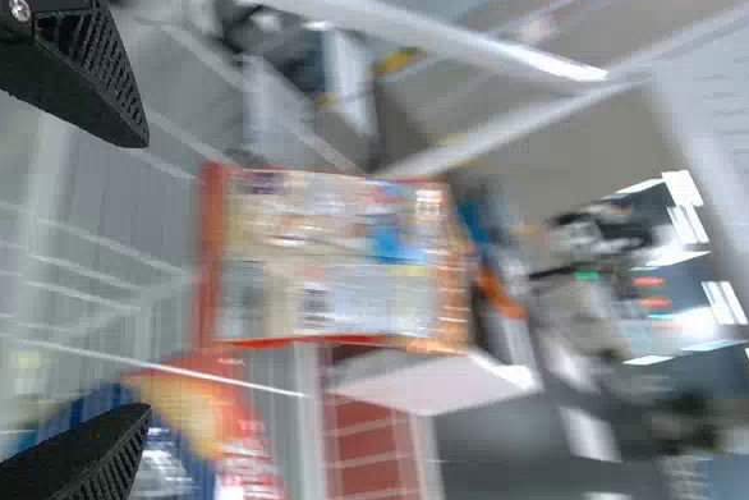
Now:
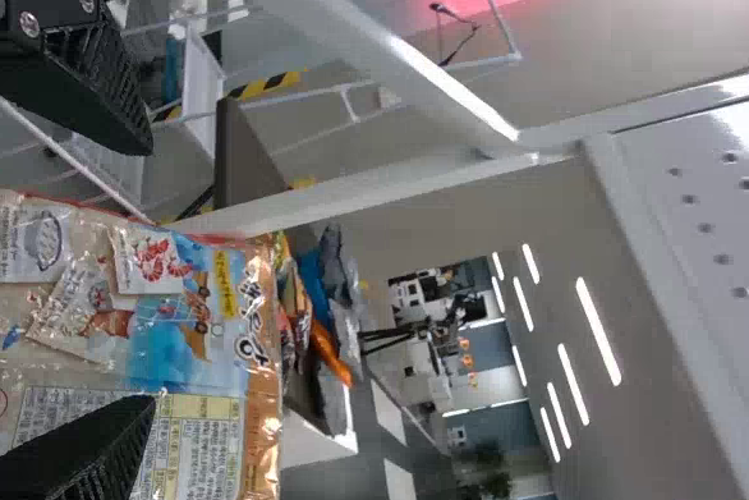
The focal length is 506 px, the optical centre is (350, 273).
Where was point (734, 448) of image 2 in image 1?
[731, 246]
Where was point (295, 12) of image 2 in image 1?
[437, 45]
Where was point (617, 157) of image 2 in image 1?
[663, 78]
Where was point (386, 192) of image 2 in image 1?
[506, 132]
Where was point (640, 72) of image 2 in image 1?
out of view
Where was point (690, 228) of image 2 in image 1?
[713, 117]
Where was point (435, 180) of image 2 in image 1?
[538, 118]
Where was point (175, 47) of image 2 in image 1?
[319, 38]
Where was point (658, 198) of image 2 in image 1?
[692, 101]
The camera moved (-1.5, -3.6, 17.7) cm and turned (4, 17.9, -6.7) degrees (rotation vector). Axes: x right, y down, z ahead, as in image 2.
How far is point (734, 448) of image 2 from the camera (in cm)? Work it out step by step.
In image 1: (731, 246)
Lens distortion: small
Without the rotation = (731, 246) rotated by (-4, -17.9, 6.7) degrees = (524, 312)
Shift in x = 524 − 734 = -210 px
Pixels from centre = 524 − 350 = 174 px
Depth = (focal length × move right − pixels from centre × move ahead) / shift = (506 × (-1.5) − 174 × 17.7) / (-210) = (-759 − 3079.8) / (-210) = -3838.8 / (-210) = 18.3 cm
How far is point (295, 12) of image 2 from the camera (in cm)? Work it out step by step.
In image 1: (437, 45)
Lens distortion: small
Without the rotation = (437, 45) rotated by (-4, -17.9, 6.7) degrees = (301, 91)
Shift in y = 91 − 12 = 79 px
Pixels from centre = 91 − 273 = -182 px
Depth = (focal length × move down − pixels from centre × move ahead) / shift = (506 × (-3.6) − (-182) × 17.7) / 79 = (-1821.6 − (-3221.4)) / 79 = 1399.8 / 79 = 17.7 cm
